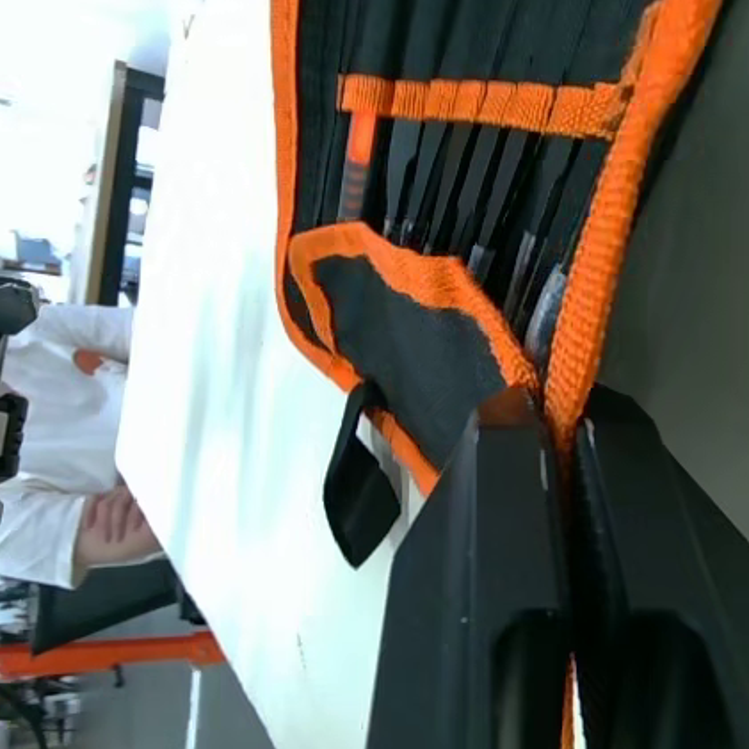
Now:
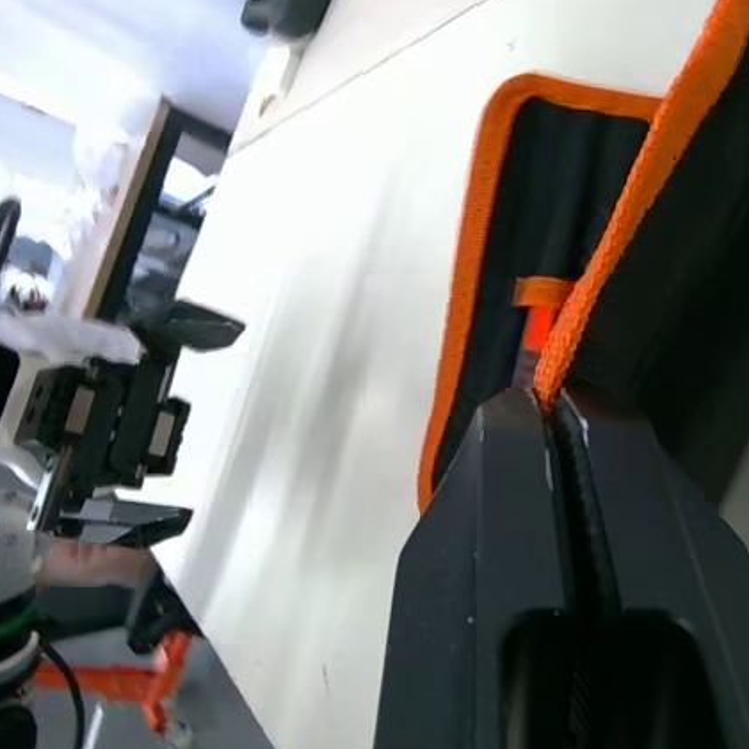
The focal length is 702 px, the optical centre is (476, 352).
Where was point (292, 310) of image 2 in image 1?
[229, 241]
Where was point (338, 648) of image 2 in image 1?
[307, 612]
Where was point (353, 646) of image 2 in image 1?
[319, 608]
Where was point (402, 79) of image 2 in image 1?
out of view
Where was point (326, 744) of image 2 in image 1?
[308, 722]
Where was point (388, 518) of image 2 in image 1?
hidden
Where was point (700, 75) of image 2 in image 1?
moved
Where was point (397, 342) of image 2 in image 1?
hidden
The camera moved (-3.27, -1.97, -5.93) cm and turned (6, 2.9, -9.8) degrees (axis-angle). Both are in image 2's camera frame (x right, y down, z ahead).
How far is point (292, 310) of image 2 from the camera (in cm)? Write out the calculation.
Same point in image 1: (229, 241)
Lens distortion: small
With the camera's turn undone = (229, 241) rotated by (-6, -2.9, 9.8) degrees = (209, 270)
Parallax in x = 209 - 292 = -83 px
Pixels from centre = 209 - 476 = -267 px
Depth = (focal length * move right - pixels from centre * move ahead) / parallax = (702 * (-3.27) - (-267) * (-5.93)) / (-83) = (-2295.54 - 1583.31) / (-83) = -3878.85 / (-83) = 46.7 cm
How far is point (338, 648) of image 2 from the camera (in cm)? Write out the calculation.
Same point in image 1: (307, 612)
Lens distortion: small
With the camera's turn undone = (307, 612) rotated by (-6, -2.9, 9.8) degrees = (210, 665)
Parallax in x = 210 - 338 = -128 px
Pixels from centre = 210 - 476 = -266 px
Depth = (focal length * move right - pixels from centre * move ahead) / parallax = (702 * (-3.27) - (-266) * (-5.93)) / (-128) = (-2295.54 - 1577.38) / (-128) = -3872.92 / (-128) = 30.3 cm
